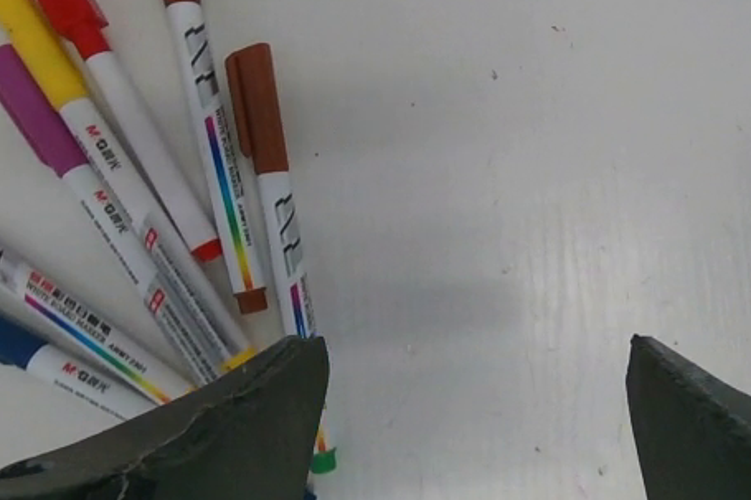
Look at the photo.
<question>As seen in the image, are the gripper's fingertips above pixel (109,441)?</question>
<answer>Yep</answer>
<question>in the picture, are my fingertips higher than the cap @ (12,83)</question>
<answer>Nope</answer>
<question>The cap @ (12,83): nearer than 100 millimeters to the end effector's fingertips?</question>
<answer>Nope</answer>
